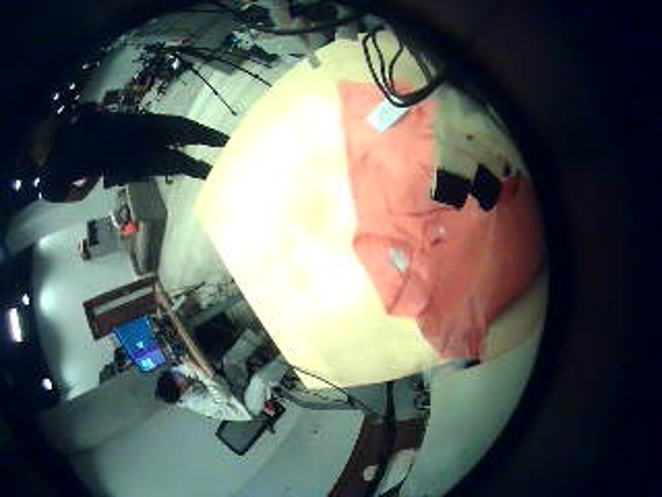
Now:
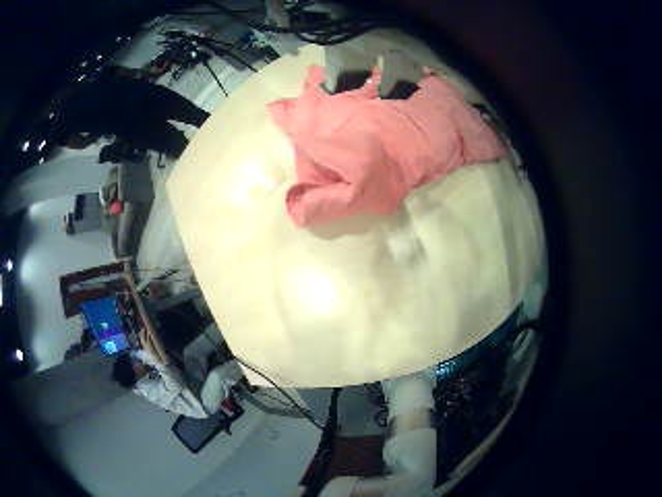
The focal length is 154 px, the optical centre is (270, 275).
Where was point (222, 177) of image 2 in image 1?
[267, 203]
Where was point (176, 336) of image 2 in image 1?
[213, 347]
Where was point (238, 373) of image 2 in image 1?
[281, 375]
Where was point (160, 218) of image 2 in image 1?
[178, 234]
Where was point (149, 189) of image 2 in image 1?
[161, 205]
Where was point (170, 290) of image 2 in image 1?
[199, 304]
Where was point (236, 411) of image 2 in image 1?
[278, 410]
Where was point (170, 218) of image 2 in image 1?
[189, 234]
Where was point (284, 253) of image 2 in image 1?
[345, 277]
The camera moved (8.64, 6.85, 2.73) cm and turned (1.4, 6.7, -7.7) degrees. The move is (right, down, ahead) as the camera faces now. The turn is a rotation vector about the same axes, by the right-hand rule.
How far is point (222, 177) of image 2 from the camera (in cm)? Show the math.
In image 1: (267, 203)
Lens distortion: too large to triangulate
Depth by eye ≈ 31.4 cm
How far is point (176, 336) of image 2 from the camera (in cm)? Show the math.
In image 1: (213, 347)
Lens distortion: too large to triangulate
Depth by eye ≈ 168.2 cm
